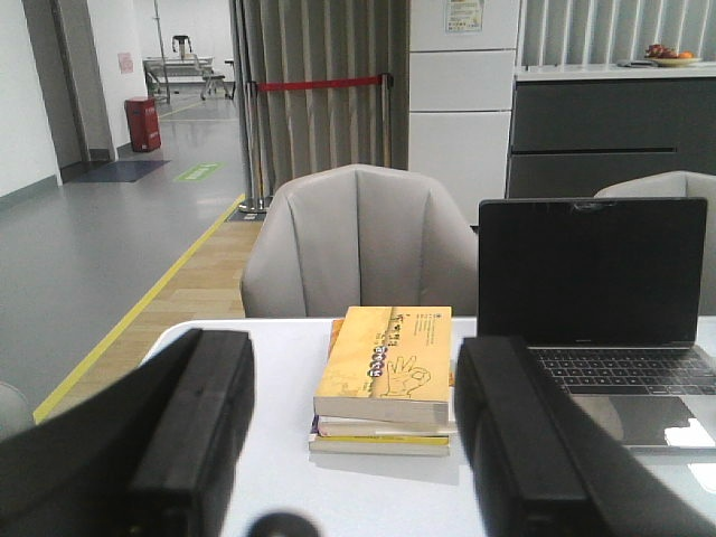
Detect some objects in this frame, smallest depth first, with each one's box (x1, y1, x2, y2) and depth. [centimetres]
yellow book: [309, 434, 450, 456], 59.5 cm
yellow book: [314, 307, 452, 424], 64.5 cm
black laptop: [478, 198, 716, 447], 76.1 cm
beige armchair: [595, 170, 716, 315], 104.8 cm
beige armchair: [241, 164, 478, 318], 113.1 cm
white cabinet: [408, 0, 520, 224], 311.2 cm

